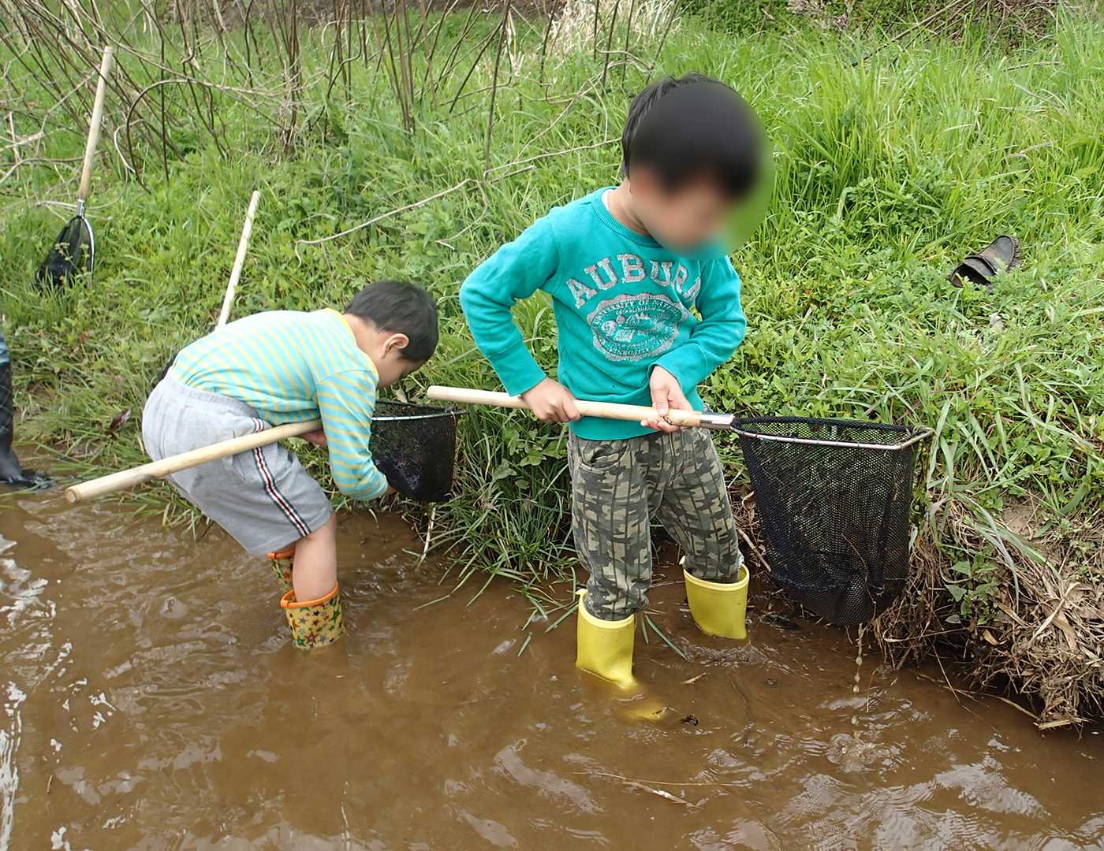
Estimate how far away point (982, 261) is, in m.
3.098
